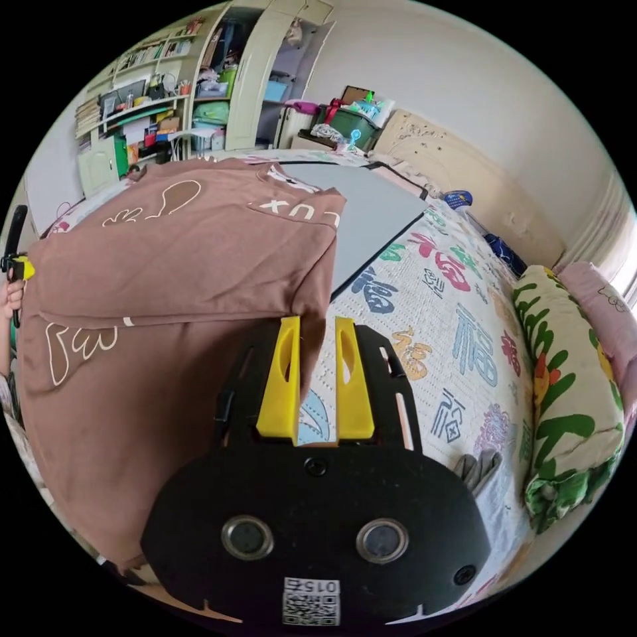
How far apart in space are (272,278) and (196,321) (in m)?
0.126

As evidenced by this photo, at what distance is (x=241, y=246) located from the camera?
0.299 metres

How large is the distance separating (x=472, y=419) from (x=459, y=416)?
0.046m

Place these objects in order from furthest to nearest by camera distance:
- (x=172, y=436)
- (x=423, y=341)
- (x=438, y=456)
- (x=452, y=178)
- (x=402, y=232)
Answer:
(x=452, y=178)
(x=402, y=232)
(x=423, y=341)
(x=438, y=456)
(x=172, y=436)

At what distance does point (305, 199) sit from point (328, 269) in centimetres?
28.7

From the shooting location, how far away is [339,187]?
65.0 cm

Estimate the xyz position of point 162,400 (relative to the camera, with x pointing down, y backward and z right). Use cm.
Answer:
(8.6, -16.0, -17.7)

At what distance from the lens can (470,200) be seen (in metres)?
1.461

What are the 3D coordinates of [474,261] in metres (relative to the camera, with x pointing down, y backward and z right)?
(-0.333, -0.756, 0.815)

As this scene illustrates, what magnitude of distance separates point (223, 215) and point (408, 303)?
44.5 centimetres

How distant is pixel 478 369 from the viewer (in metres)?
0.343

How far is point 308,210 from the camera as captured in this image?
41.9 cm

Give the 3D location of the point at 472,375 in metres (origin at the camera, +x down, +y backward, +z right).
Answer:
(0.112, -0.328, 0.341)

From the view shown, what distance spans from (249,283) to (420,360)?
314 millimetres

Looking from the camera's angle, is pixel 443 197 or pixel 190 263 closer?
pixel 190 263

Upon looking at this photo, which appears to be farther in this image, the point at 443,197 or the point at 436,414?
the point at 443,197

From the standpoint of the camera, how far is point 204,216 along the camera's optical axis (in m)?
0.326

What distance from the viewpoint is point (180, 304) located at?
21.8 cm

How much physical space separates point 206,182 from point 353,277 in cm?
53.5

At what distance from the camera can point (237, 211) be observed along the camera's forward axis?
36.0cm

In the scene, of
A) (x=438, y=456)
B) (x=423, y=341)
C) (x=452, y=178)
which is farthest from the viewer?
(x=452, y=178)

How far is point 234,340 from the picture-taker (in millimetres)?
219

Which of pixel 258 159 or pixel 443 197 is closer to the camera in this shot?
pixel 258 159
